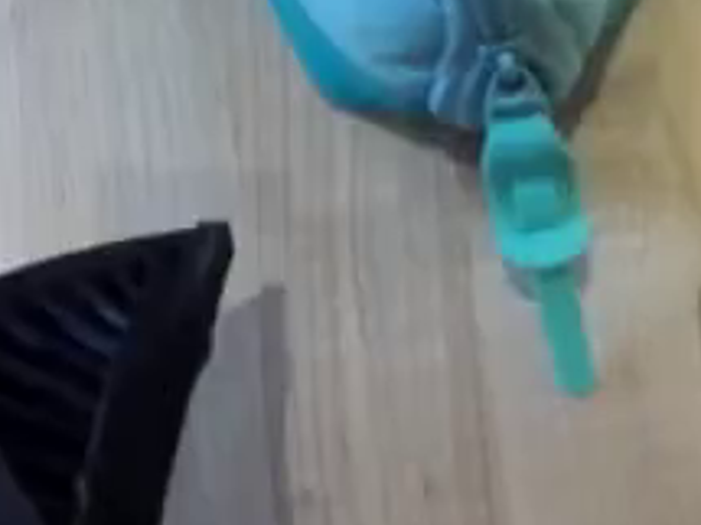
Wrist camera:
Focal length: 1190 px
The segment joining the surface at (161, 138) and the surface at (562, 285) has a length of 4 in.
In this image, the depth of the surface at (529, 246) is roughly 9 in.
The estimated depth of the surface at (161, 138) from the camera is 10 in.
